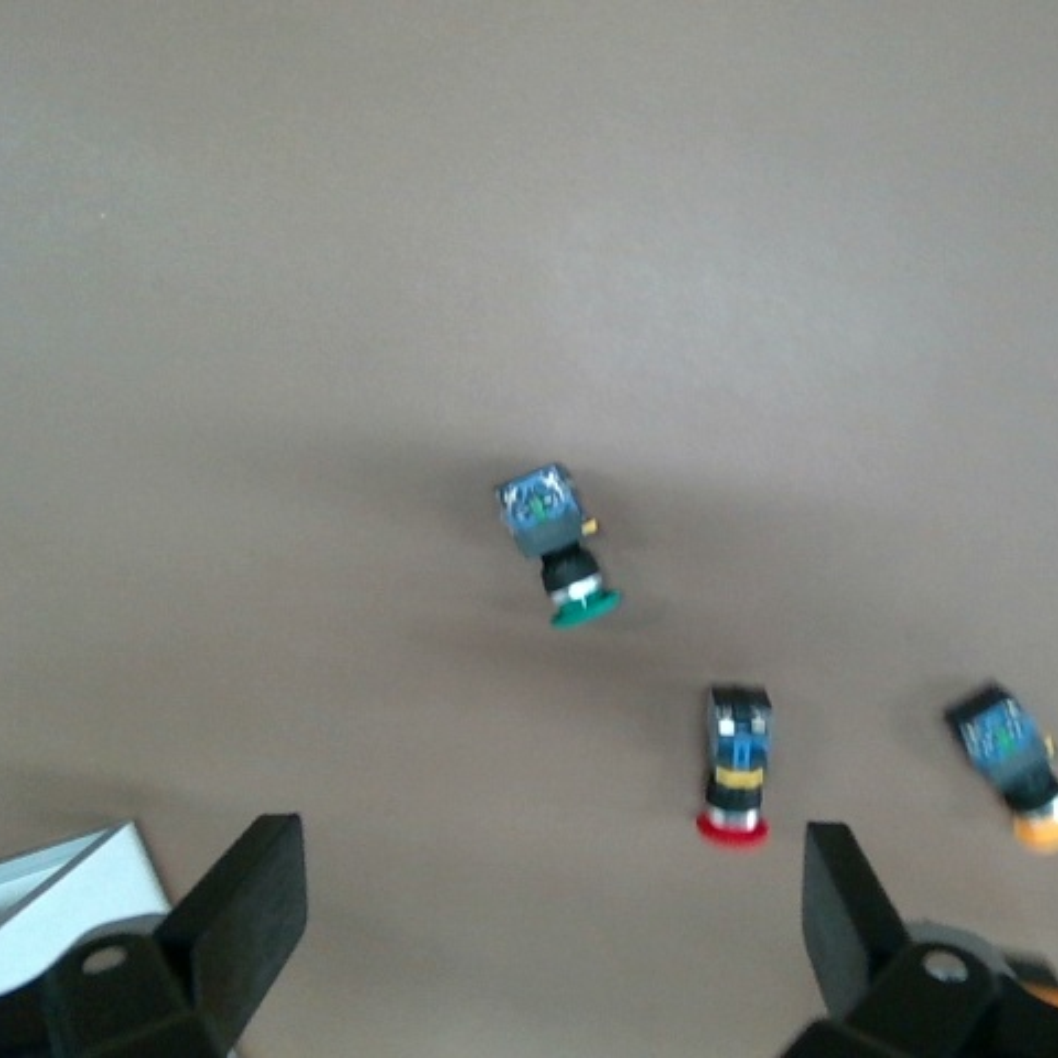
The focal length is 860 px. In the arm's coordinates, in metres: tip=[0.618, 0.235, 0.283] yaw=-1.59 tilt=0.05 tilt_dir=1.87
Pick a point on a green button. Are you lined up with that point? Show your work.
Green button: pixel (552, 543)
Going straight down, the gripper lands at: (617, 574)
Error right in the image ≈ -0.031 m
Error up in the image ≈ 0.020 m
Image right, in the arm's axes = (cos(yaw), sin(yaw)) = (cos(-1.59), sin(-1.59)) = (-0.019, -1.000)
Image up, in the arm's axes = (-sin(yaw), cos(yaw)) = (1.000, -0.019)
Move = error right · image right + error up · image up = -0.031 · (-0.019, -1.000) + 0.020 · (1.000, -0.019) = (0.021, 0.031) m
New position = tip + move = (0.618, 0.235) + (0.021, 0.031) = (0.639, 0.266) m
Distance to move = √(0.021² + 0.031²) = 0.037 m
Lined up (within 0.02 m)? 0.037 ≥ 0.02, so no
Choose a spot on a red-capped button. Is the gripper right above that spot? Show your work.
Red-capped button: pixel (739, 768)
Going straight down, the gripper lands at: (617, 574)
Error right in the image ≈ 0.061 m
Error up in the image ≈ -0.094 m
Image right, in the arm's axes = (cos(yaw), sin(yaw)) = (cos(-1.59), sin(-1.59)) = (-0.019, -1.000)
Image up, in the arm's axes = (-sin(yaw), cos(yaw)) = (1.000, -0.019)
Move = error right · image right + error up · image up = 0.061 · (-0.019, -1.000) + (-0.094) · (1.000, -0.019) = (-0.095, -0.059) m
New position = tip + move = (0.618, 0.235) + (-0.095, -0.059) = (0.523, 0.176) m
Distance to move = √((-0.095)² + (-0.059)²) = 0.112 m
Lined up (within 0.02 m)? 0.112 ≥ 0.02, so no
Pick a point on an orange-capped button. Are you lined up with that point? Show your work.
Orange-capped button: pixel (1021, 763)
Going straight down, the gripper lands at: (617, 574)
Error right in the image ≈ 0.205 m
Error up in the image ≈ -0.096 m
Image right, in the arm's axes = (cos(yaw), sin(yaw)) = (cos(-1.59), sin(-1.59)) = (-0.019, -1.000)
Image up, in the arm's axes = (-sin(yaw), cos(yaw)) = (1.000, -0.019)
Move = error right · image right + error up · image up = 0.205 · (-0.019, -1.000) + (-0.096) · (1.000, -0.019) = (-0.100, -0.203) m
New position = tip + move = (0.618, 0.235) + (-0.100, -0.203) = (0.518, 0.032) m
Distance to move = √((-0.100)² + (-0.203)²) = 0.226 m
Lined up (within 0.02 m)? 0.226 ≥ 0.02, so no
